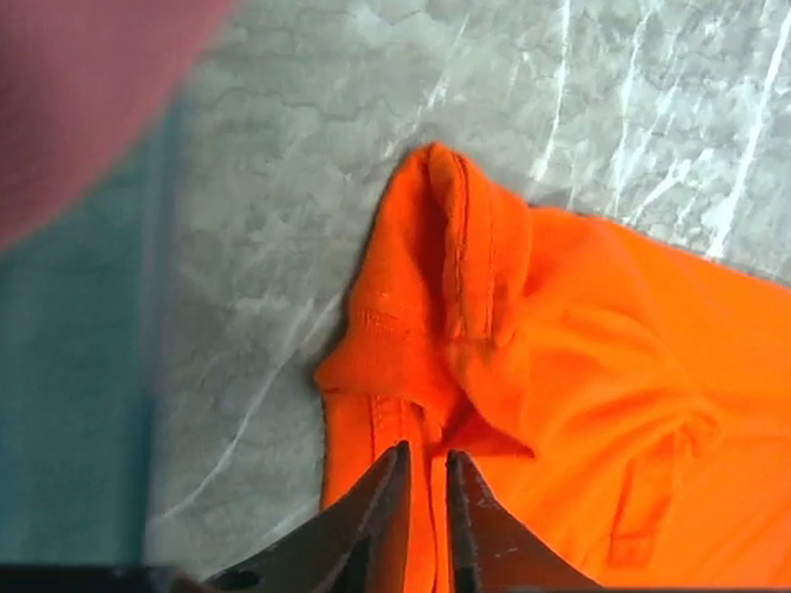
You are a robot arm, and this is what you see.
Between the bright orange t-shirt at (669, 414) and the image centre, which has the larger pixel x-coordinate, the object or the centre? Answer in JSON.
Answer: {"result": "the object"}
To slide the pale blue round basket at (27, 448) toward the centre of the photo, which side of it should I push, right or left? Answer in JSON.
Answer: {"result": "left"}
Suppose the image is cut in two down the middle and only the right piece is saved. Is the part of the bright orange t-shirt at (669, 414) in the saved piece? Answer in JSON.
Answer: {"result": "yes"}
